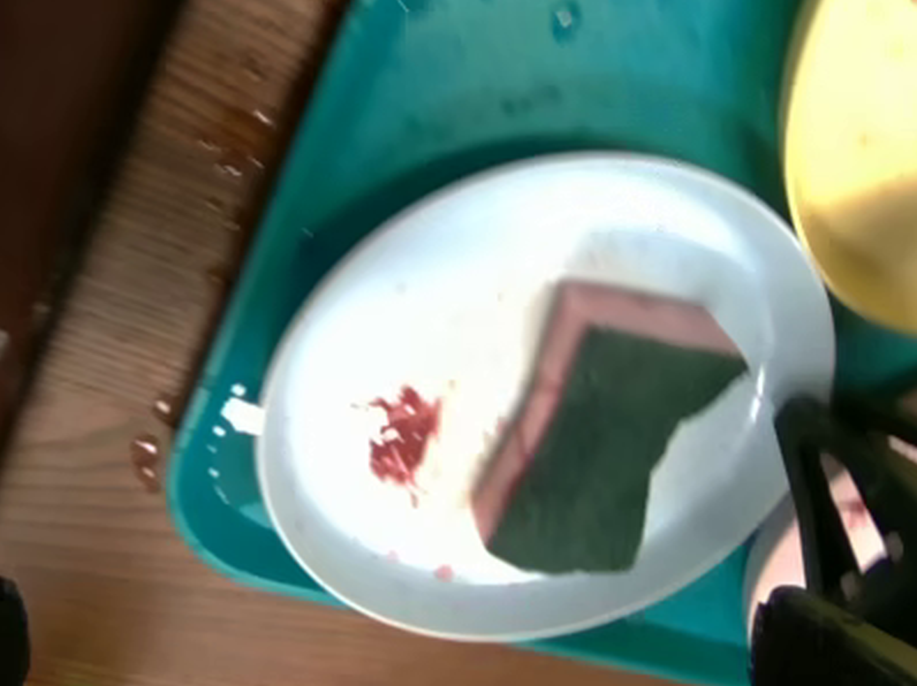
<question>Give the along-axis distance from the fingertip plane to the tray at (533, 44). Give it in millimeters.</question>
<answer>144 mm.</answer>
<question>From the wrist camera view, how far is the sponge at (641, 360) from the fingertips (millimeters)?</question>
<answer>roughly 147 mm</answer>
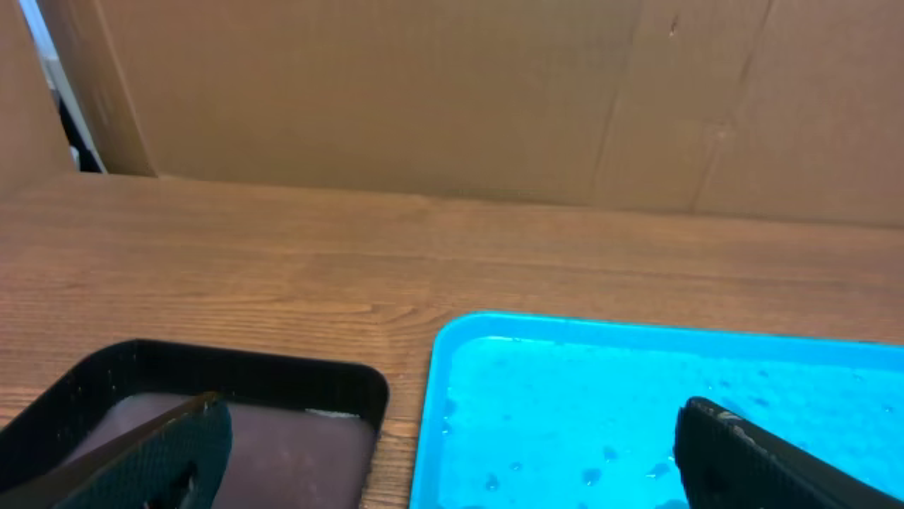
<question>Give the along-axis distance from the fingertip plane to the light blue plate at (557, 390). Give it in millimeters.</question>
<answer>179 mm.</answer>
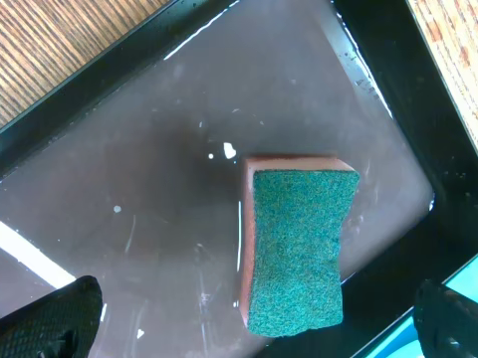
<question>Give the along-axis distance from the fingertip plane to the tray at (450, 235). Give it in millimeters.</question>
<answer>87 mm.</answer>
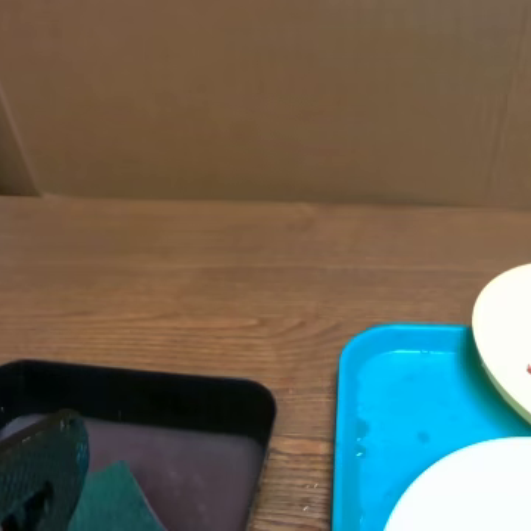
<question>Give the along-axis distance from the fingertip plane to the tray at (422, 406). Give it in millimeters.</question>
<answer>174 mm.</answer>
